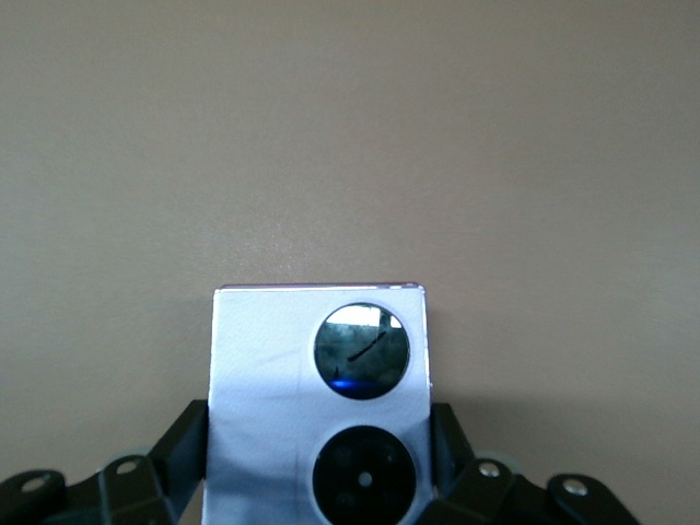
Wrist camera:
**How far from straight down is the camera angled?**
10°

